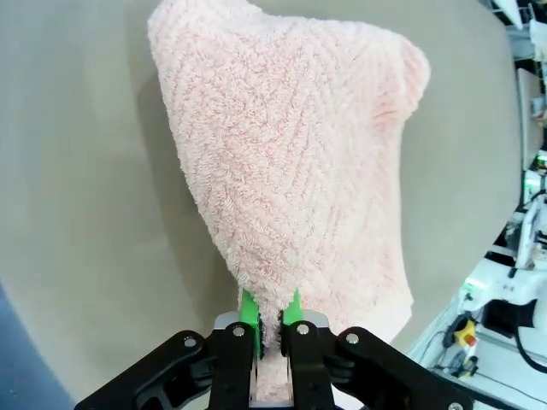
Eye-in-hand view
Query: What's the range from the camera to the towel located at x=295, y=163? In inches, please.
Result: around 6 inches
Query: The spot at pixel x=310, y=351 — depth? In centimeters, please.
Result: around 9 centimeters
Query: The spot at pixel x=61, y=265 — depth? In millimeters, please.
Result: around 151 millimeters
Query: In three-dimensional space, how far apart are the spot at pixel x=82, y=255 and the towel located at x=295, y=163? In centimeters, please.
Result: around 13 centimeters
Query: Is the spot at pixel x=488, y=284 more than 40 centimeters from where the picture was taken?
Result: yes
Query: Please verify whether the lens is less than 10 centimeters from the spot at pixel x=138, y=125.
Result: no
